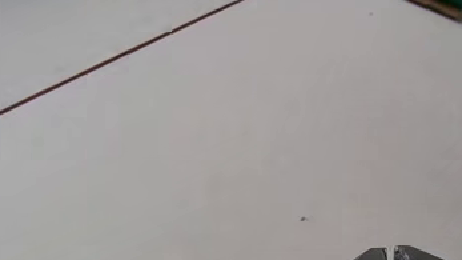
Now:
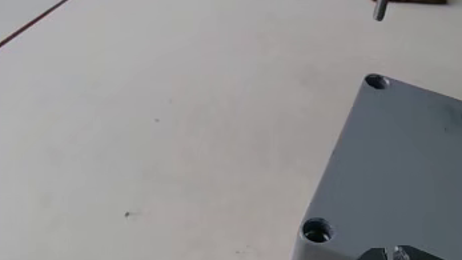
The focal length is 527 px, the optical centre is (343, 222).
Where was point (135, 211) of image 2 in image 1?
[303, 221]
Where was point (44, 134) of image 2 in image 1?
[226, 119]
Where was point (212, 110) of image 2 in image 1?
[383, 137]
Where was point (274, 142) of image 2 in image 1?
[440, 186]
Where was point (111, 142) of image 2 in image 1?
[286, 144]
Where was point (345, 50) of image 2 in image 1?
out of view
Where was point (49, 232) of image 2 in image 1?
[222, 222]
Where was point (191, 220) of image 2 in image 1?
[355, 246]
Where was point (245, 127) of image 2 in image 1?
[413, 163]
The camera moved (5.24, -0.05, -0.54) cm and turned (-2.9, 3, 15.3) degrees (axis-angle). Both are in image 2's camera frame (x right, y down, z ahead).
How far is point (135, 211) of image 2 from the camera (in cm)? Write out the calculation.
Same point in image 1: (303, 221)
Lens distortion: small
Without the rotation = (303, 221) rotated by (2.9, -3, -15.3) degrees = (273, 209)
Disparity in x = 273 − 135 = 138 px
Pixels from centre = 273 − 343 = -70 px
Depth = (focal length × move right − pixels from centre × move ahead) / disparity = (527 × 5.24 − (-70) × (-0.54)) / 138 = (2761.48 − 37.8) / 138 = 2723.68 / 138 = 19.7 cm
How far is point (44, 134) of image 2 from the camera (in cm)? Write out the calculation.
Same point in image 1: (226, 119)
Lens distortion: small
Without the rotation = (226, 119) rotated by (2.9, -3, -15.3) degrees = (168, 129)
Disparity in x = 168 − 44 = 124 px
Pixels from centre = 168 − 343 = -175 px
Depth = (focal length × move right − pixels from centre × move ahead) / disparity = (527 × 5.24 − (-175) × (-0.54)) / 124 = (2761.48 − 94.5) / 124 = 2666.98 / 124 = 21.5 cm
